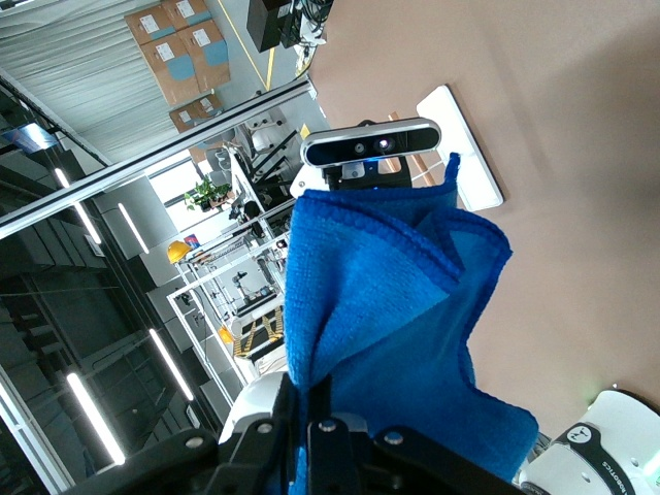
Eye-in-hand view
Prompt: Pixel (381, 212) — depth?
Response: 5.4 inches

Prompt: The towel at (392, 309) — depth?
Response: 5.6 inches

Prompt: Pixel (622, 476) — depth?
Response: 23.8 inches

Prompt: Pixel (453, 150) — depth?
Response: 29.6 inches

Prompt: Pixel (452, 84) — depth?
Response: 26.9 inches

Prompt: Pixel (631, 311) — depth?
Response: 22.9 inches

